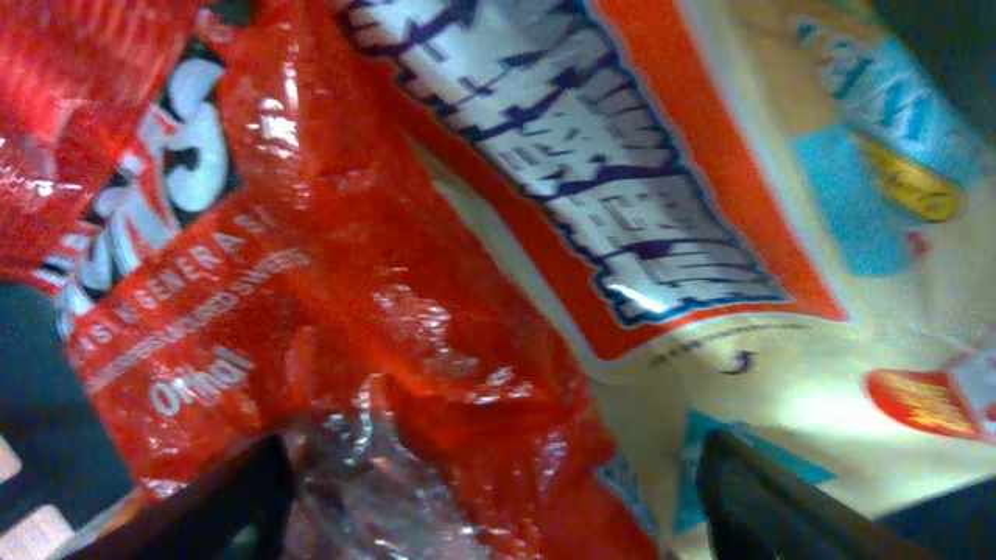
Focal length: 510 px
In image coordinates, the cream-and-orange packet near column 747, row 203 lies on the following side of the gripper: right.
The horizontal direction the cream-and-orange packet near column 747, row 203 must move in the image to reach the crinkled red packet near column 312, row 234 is left.
